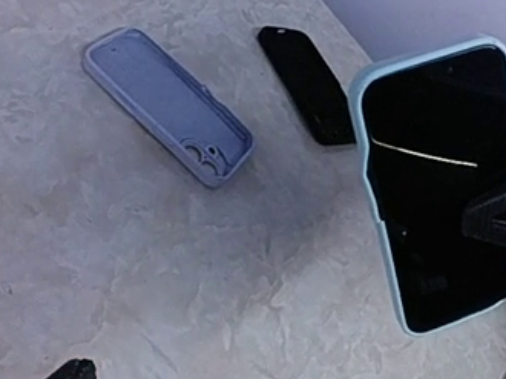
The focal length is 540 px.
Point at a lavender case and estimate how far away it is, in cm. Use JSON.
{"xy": [167, 105], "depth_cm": 42.4}
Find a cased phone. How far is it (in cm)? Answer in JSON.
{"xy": [443, 184], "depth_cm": 24.0}
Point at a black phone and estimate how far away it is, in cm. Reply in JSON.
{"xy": [305, 85], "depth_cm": 55.9}
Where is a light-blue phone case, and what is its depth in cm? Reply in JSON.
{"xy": [365, 157], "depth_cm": 22.7}
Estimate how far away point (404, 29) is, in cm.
77.1
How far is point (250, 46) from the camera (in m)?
0.56
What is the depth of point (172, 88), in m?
0.44
